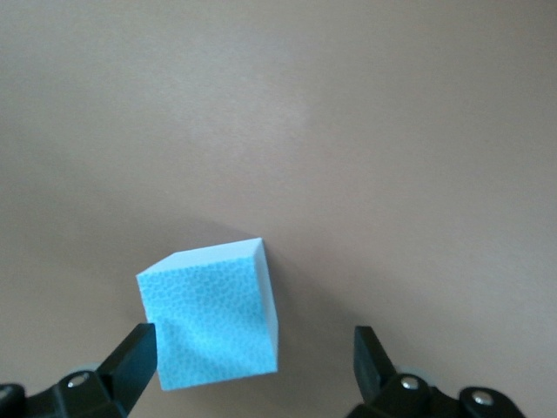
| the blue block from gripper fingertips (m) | 0.031 |
